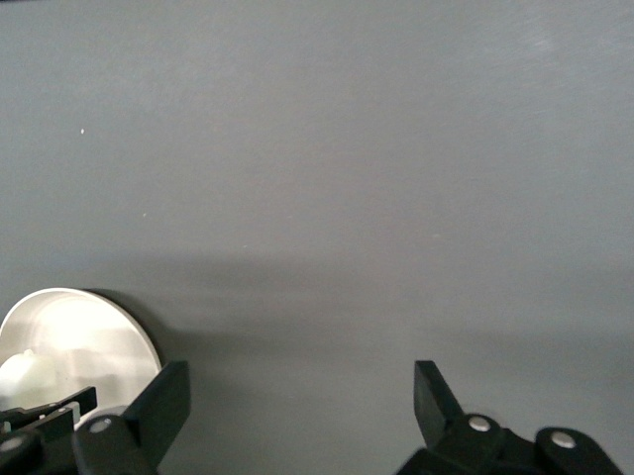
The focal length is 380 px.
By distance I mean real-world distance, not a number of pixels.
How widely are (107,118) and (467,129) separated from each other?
13.07 inches

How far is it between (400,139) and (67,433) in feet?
1.270

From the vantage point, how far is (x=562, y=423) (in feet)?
1.159

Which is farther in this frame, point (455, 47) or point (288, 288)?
point (288, 288)

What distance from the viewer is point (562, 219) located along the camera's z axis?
1.037ft

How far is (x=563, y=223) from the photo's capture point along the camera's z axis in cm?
31.7

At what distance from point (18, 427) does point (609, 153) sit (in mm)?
532

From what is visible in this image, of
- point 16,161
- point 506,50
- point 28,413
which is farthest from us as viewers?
point 16,161

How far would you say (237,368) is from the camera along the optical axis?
1.320 feet

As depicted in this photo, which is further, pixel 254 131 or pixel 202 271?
pixel 202 271

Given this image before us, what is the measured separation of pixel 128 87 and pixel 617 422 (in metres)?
0.545

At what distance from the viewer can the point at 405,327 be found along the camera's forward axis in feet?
1.181

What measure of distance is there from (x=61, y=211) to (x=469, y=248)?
408mm

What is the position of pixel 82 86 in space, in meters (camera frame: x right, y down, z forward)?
(-0.228, -0.147, 0.365)

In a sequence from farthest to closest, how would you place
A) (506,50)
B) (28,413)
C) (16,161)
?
(16,161)
(28,413)
(506,50)

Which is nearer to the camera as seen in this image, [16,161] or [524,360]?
[524,360]

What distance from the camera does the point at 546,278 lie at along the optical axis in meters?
0.328

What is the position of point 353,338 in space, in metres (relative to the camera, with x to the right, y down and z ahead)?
(0.032, 0.097, 0.372)

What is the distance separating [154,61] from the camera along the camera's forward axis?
0.348m

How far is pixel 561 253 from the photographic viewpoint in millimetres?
322

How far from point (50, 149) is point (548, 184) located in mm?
470

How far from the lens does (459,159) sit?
0.320 m

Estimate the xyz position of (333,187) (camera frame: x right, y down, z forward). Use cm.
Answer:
(1.2, -4.6, 34.4)
